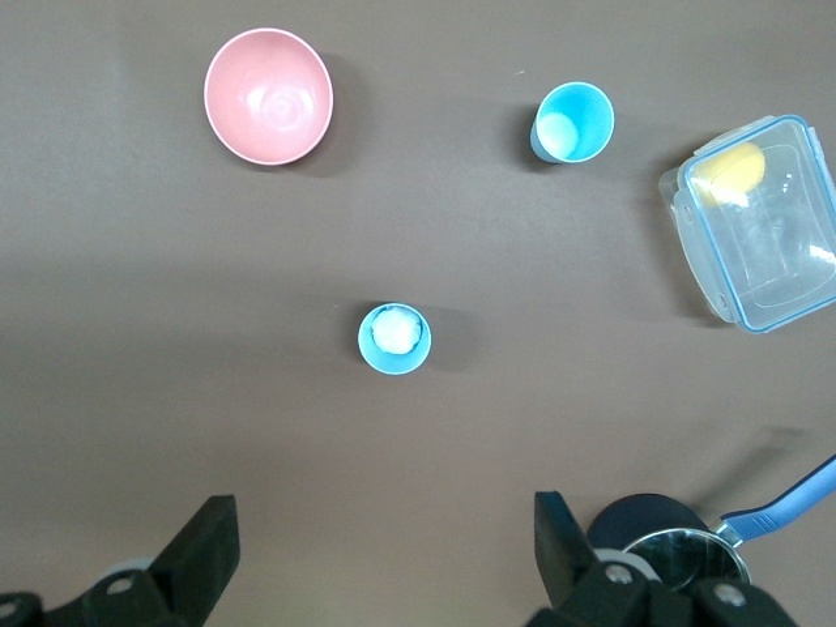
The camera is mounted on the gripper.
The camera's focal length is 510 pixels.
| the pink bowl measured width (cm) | 13.3 |
